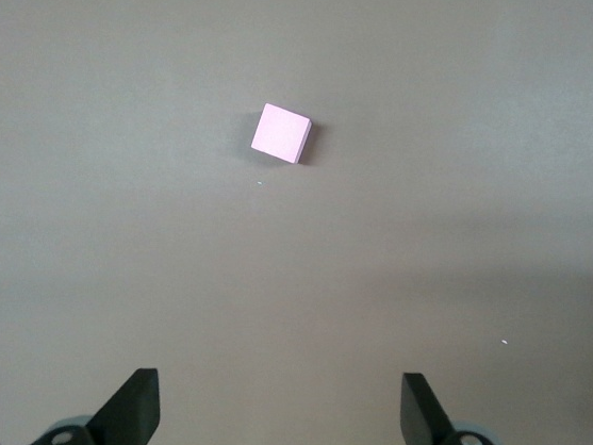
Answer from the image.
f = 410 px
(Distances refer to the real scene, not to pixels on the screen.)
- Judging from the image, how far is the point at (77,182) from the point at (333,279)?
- 16.3 inches.
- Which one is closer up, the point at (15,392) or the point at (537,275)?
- The point at (537,275).
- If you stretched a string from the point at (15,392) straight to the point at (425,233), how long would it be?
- 28.1 inches.
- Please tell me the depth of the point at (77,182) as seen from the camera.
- 24.8 inches.
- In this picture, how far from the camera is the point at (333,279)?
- 24.2 inches.
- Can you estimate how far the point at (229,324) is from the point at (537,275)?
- 18.3 inches.
